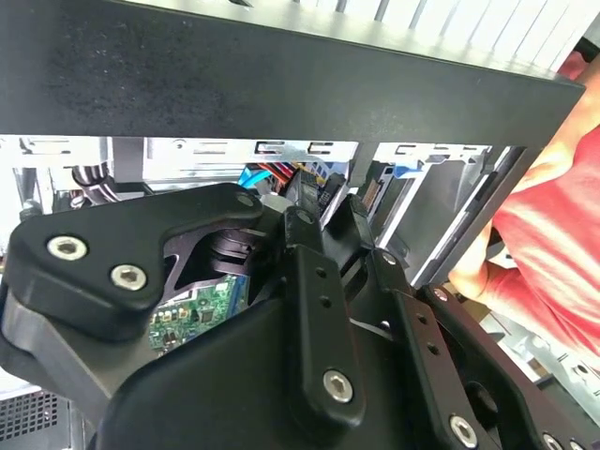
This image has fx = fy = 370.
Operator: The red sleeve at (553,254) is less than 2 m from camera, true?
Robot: Yes.
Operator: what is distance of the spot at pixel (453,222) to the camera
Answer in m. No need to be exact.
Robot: 0.24
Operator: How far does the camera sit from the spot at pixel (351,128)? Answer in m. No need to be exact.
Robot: 0.14
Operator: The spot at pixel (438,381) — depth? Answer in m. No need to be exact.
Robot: 0.08
